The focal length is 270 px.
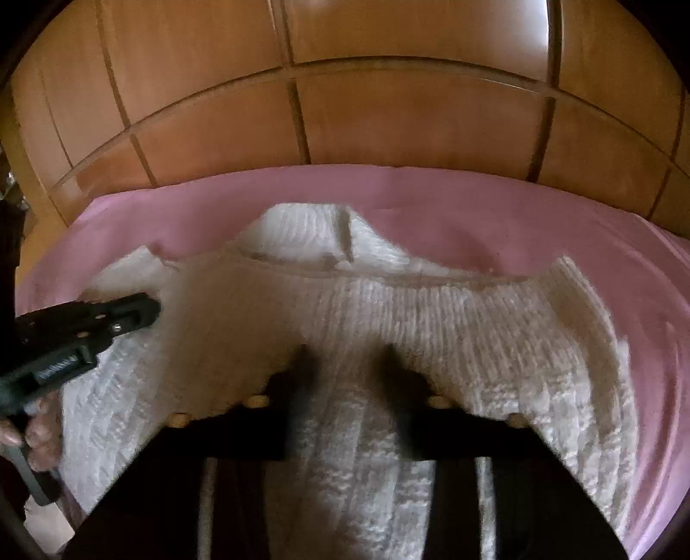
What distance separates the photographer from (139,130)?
36.1 centimetres

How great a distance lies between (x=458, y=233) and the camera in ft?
0.817

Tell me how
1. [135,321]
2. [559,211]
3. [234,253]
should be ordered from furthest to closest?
[559,211] → [234,253] → [135,321]

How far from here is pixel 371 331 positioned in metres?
0.143

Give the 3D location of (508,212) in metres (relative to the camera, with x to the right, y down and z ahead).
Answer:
(0.202, -0.094, 0.272)

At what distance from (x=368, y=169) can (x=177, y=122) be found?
0.380 metres

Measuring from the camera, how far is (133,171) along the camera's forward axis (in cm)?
44.4

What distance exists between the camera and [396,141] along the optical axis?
1.222 feet

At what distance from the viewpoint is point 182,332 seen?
15.9 cm

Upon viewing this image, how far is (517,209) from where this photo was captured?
27.6 cm

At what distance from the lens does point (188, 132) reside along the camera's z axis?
0.380 metres

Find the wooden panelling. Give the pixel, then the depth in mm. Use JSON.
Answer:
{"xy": [388, 121], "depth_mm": 348}

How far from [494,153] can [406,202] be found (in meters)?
0.221

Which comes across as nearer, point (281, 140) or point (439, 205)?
point (439, 205)

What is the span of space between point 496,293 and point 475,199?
7.63 inches

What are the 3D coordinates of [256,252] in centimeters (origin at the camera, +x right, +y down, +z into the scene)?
(-7.1, -2.9, 20.8)

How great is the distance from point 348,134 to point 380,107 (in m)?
0.070
